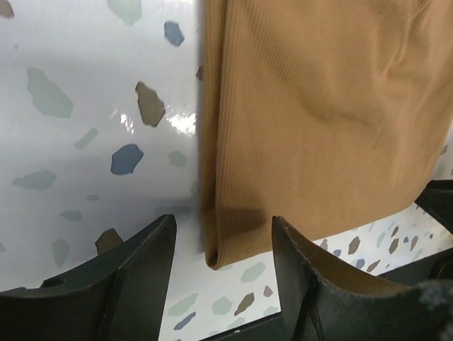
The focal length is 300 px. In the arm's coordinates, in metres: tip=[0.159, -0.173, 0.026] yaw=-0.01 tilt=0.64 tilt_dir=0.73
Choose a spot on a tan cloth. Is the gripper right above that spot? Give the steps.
Tan cloth: pixel (335, 82)
Spot straight below the gripper: (220, 217)
Error right in the image ≈ 0.062 m
Error up in the image ≈ 0.063 m
Image right, in the arm's axes = (cos(yaw), sin(yaw)) = (cos(-0.01), sin(-0.01)) = (1.000, -0.010)
Image up, in the arm's axes = (-sin(yaw), cos(yaw)) = (0.010, 1.000)
Move = error right * image right + error up * image up = 0.062 * (1.000, -0.010) + 0.063 * (0.010, 1.000) = (0.063, 0.062) m
Goal = tip + move = (0.159, -0.173) + (0.063, 0.062) = (0.222, -0.111) m
Distance to move = sqrt(0.063^2 + 0.062^2) = 0.088 m
Lined up (within 0.02 m)? 0.088 >= 0.02, so no
